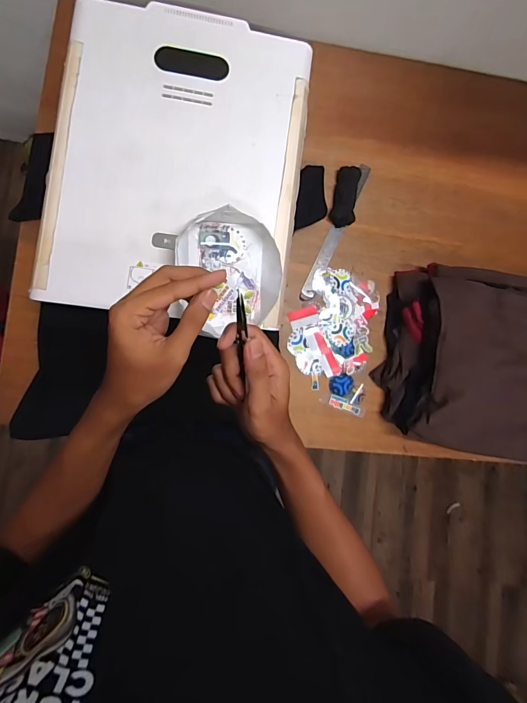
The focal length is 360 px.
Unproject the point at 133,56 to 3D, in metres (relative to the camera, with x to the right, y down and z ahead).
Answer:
(-0.213, -0.484, 0.515)

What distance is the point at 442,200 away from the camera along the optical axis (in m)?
0.82

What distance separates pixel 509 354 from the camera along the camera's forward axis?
0.76 metres

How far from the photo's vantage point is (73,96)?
1.647 feet

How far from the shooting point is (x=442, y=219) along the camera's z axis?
829 millimetres

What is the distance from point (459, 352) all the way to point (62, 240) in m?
0.72

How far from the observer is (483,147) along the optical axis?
2.846 feet

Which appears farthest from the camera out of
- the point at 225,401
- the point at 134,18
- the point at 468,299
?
the point at 468,299

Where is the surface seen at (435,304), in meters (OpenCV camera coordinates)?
(0.321, -0.099, 0.726)

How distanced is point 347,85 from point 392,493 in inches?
62.86

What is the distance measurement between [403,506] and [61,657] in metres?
1.77

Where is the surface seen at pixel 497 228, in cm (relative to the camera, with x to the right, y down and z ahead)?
(52.6, -29.0, 86.5)

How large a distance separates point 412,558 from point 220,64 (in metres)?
1.98

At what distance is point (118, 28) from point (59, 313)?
1.574 feet

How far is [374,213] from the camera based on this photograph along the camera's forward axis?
2.628ft

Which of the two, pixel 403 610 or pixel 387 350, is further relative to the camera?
pixel 403 610

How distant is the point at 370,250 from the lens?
0.81 m

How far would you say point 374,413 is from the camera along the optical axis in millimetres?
826

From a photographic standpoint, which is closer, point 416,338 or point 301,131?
point 301,131

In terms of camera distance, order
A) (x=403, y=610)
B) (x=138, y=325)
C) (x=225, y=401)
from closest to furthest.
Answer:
1. (x=138, y=325)
2. (x=225, y=401)
3. (x=403, y=610)

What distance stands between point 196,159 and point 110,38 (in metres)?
0.24

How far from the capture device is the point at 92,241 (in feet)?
1.73

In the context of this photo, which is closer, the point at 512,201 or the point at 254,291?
the point at 254,291
